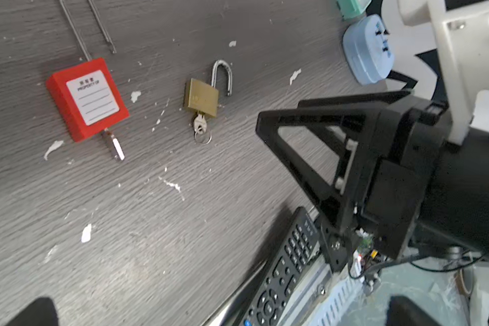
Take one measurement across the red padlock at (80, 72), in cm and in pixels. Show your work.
Real size ≈ 4.0 cm
Opposite edges: (47, 79), (107, 68)
Size in pixels = sqrt((107 - 47)^2 + (79 - 68)^2) = 61 px
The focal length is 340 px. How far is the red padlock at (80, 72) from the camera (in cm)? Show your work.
Distance = focal length * real size / size in pixels = 340 * 4.0 / 61 = 22.3 cm
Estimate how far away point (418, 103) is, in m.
0.185
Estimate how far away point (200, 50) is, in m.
0.339
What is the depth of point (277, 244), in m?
0.348
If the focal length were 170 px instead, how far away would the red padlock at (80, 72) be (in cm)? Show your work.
Distance = focal length * real size / size in pixels = 170 * 4.0 / 61 = 11.1 cm
